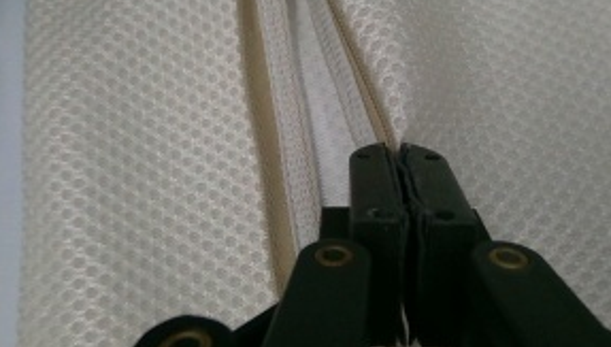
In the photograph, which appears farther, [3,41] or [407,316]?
[3,41]

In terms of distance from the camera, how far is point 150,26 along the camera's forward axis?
122 millimetres

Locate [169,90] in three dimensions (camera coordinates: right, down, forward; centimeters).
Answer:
(-3.3, -2.1, 11.6)

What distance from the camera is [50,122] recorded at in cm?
11.9

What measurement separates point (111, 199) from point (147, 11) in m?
0.051

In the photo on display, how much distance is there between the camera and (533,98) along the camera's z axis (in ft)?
0.337

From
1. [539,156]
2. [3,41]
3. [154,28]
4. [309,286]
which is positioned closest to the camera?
[309,286]

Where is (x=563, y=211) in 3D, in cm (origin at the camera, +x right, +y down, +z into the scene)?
(6.5, 1.0, 11.2)

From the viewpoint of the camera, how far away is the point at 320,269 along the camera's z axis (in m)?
0.068

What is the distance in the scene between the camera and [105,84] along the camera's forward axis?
12.9cm

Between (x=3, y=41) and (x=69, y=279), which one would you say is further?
(x=3, y=41)

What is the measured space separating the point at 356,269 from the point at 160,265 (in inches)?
2.03

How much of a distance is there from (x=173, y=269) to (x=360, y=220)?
0.047m

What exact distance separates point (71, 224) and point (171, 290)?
0.105 feet

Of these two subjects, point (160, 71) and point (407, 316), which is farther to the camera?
point (160, 71)

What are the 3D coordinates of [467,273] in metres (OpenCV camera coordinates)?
(0.025, 0.015, 0.070)

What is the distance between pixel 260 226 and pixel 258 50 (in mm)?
45

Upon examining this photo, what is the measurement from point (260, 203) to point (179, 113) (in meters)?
0.032

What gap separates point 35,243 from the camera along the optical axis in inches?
5.16

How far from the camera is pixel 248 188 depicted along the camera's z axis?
0.103m

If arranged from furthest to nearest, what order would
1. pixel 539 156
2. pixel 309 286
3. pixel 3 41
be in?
pixel 3 41 → pixel 539 156 → pixel 309 286

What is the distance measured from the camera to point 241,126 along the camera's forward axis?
0.355 ft

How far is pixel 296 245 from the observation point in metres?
0.098
